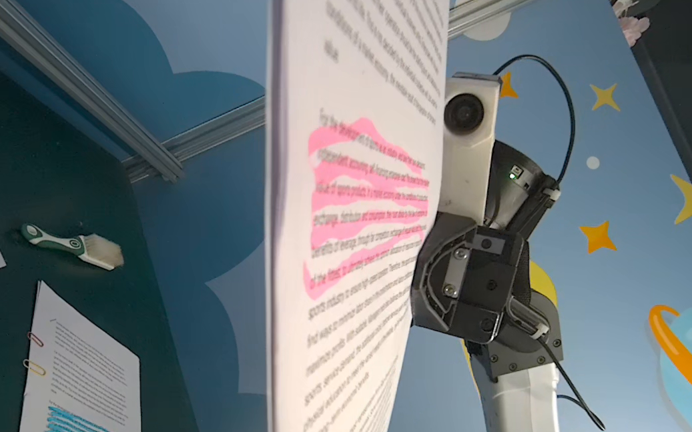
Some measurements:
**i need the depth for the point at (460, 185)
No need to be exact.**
0.29 metres.

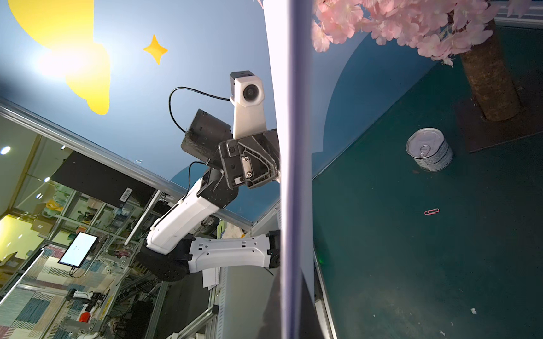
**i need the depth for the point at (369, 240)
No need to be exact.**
0.53 metres.

